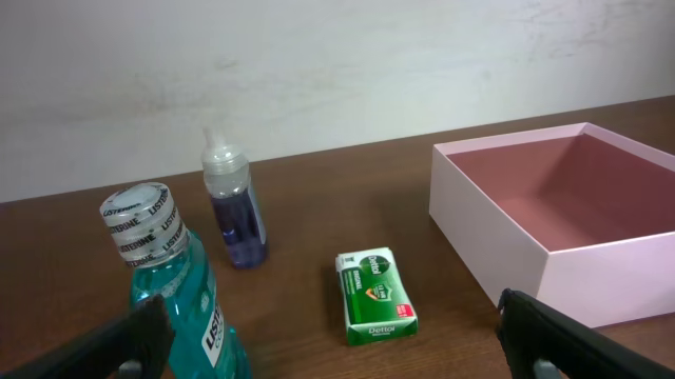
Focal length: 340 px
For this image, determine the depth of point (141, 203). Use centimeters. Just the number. 16
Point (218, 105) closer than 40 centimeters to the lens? no
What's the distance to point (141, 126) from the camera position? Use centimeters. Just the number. 56
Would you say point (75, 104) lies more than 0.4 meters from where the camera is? yes
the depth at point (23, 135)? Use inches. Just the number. 21
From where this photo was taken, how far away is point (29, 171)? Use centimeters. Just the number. 56
